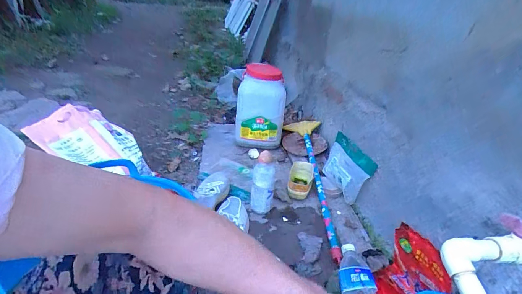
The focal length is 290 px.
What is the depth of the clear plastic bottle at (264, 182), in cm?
87.1
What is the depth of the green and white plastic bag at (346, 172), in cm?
99.0
